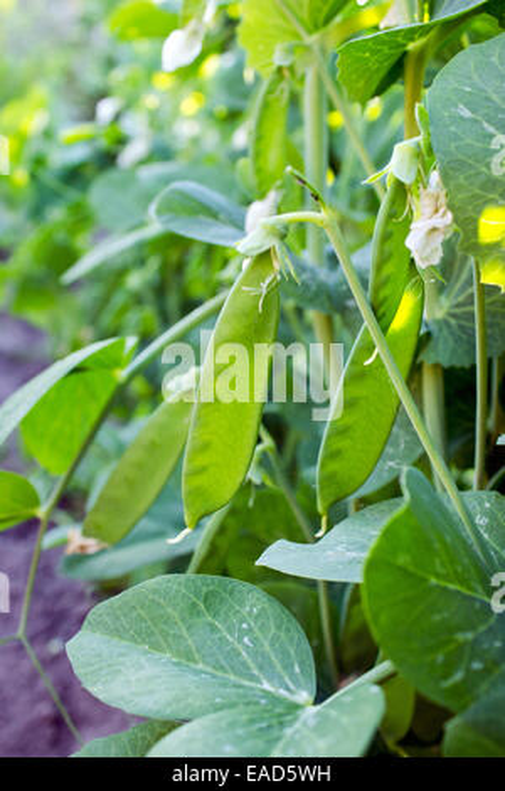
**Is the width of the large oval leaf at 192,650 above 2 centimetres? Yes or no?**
Yes

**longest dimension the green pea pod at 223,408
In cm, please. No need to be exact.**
Probably 7 centimetres.

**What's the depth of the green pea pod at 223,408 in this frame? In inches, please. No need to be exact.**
Estimated at 12 inches.

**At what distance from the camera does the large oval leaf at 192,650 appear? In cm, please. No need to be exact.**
Its depth is about 30 centimetres.

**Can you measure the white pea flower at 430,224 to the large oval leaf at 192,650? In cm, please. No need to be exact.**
Roughly 12 centimetres.

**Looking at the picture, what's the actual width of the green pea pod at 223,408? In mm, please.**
About 16 millimetres across.

